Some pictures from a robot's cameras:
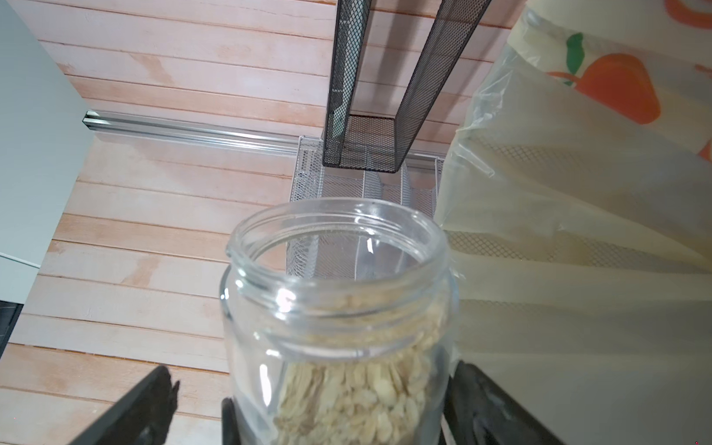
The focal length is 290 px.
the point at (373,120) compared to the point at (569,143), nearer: the point at (569,143)
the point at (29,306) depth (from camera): 48.5 centimetres
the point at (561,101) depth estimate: 18.9 centimetres
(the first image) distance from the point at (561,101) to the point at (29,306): 83.9 centimetres
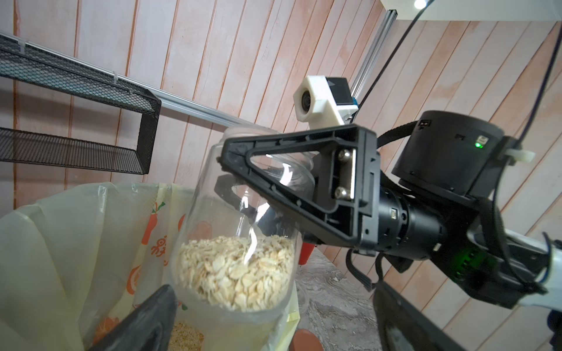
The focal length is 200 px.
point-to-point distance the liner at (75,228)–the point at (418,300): 91.5 centimetres
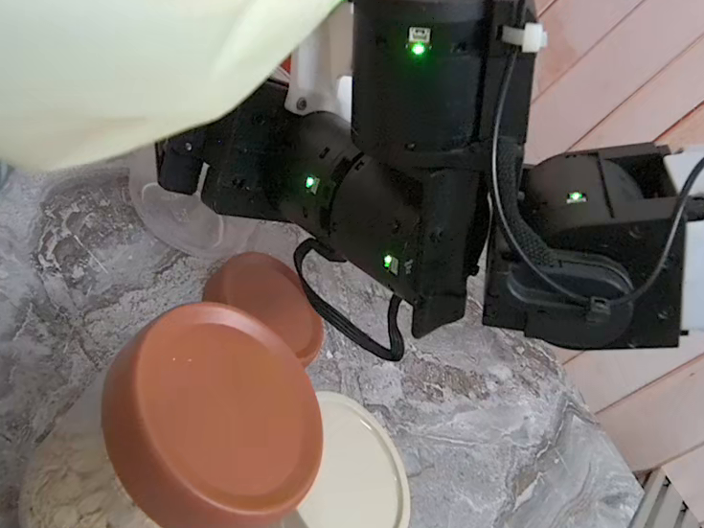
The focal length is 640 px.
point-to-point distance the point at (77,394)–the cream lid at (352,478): 13.9 centimetres
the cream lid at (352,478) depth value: 29.9 centimetres
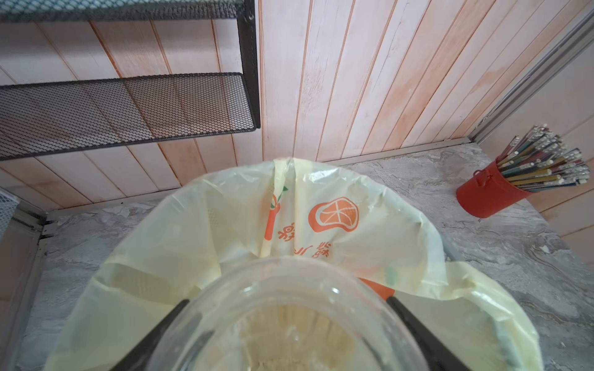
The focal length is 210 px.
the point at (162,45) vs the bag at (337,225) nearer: the bag at (337,225)
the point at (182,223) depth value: 15.1 centimetres
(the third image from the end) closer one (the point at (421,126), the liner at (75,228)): the point at (421,126)
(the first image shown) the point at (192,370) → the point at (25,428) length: 28.6 centimetres
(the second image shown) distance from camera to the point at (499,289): 14.4 centimetres
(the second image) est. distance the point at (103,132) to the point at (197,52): 26.2 centimetres
